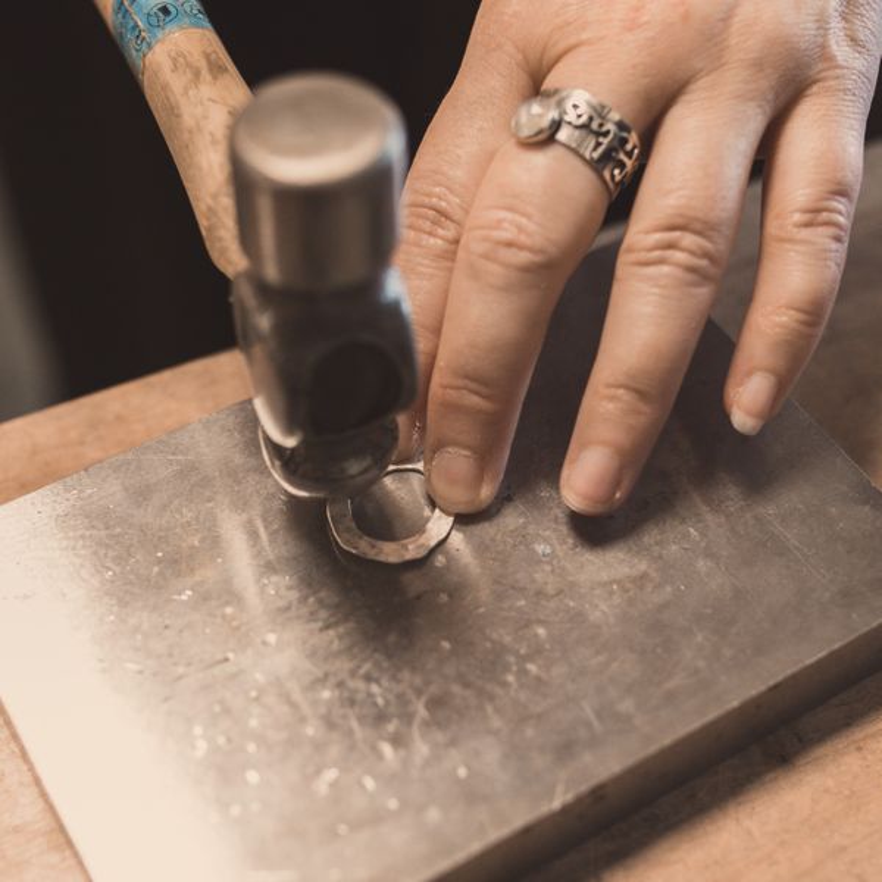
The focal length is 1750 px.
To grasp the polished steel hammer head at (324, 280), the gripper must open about 23 millimetres.
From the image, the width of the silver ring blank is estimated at 21 millimetres.
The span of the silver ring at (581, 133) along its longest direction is 22 millimetres.
